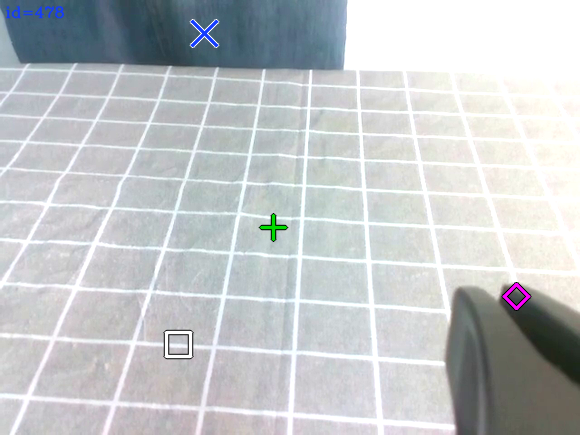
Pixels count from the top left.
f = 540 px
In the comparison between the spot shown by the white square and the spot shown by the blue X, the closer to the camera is the spot shown by the white square.
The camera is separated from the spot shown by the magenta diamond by four inches.
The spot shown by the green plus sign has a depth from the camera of seventeen inches.
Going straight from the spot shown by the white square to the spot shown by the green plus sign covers five inches.
